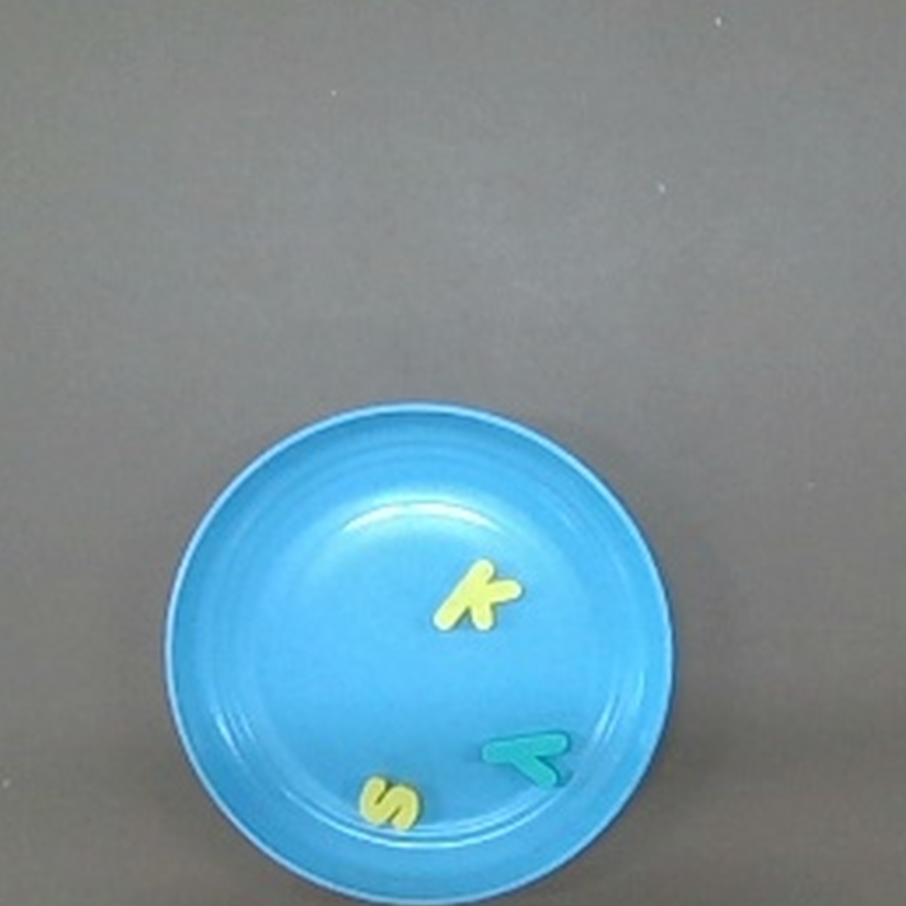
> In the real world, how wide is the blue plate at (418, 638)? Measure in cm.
~19 centimetres
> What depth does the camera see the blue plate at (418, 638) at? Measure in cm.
~54 centimetres
